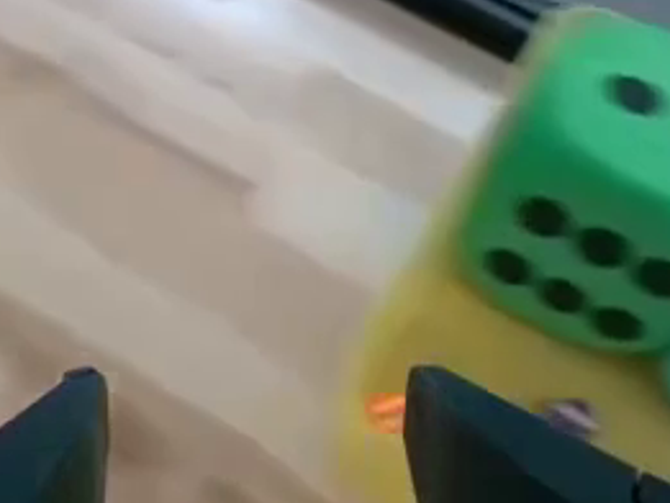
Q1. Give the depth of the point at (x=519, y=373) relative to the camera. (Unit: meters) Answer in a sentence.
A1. The point at (x=519, y=373) sits 0.305 m from the camera.

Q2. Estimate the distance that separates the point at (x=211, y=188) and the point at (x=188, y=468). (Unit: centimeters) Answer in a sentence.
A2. A string stretched from the point at (x=211, y=188) to the point at (x=188, y=468) would measure 11.2 cm.

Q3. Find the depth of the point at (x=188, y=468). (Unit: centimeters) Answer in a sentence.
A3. The point at (x=188, y=468) sits 26.5 cm from the camera.

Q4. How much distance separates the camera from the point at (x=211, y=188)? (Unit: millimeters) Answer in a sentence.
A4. Measured from the camera, the point at (x=211, y=188) is 326 mm away.

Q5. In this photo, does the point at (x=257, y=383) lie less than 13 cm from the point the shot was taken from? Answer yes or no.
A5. no

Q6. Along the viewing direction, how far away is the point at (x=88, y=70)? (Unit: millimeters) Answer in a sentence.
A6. Measured from the camera, the point at (x=88, y=70) is 347 mm away.

